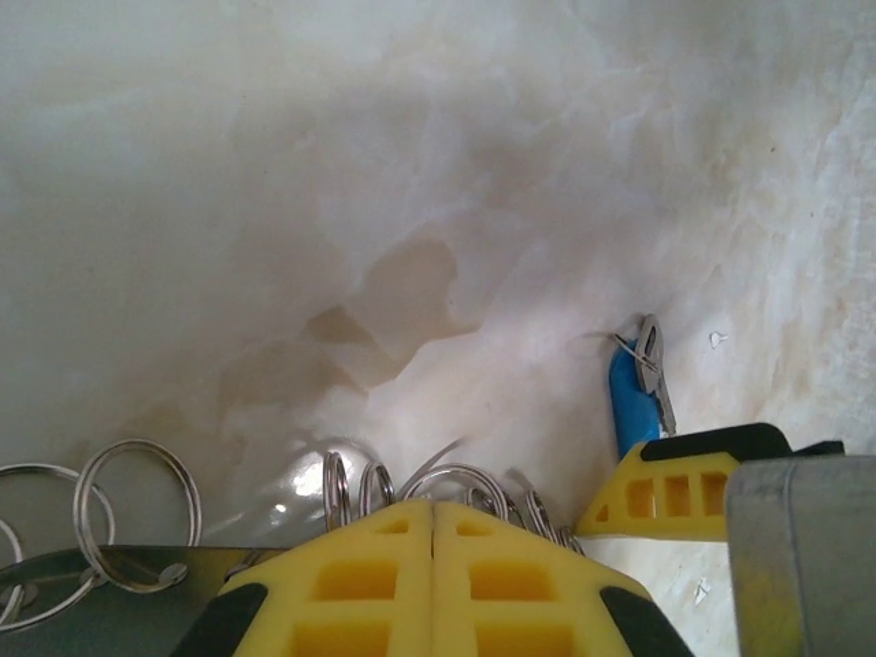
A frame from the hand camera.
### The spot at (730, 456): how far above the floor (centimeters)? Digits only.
4.3

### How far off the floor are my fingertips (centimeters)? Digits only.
2.8

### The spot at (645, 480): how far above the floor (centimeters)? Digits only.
2.0

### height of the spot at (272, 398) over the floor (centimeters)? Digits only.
0.0

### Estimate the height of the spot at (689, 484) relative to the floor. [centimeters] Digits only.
3.4

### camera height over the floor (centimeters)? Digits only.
9.6

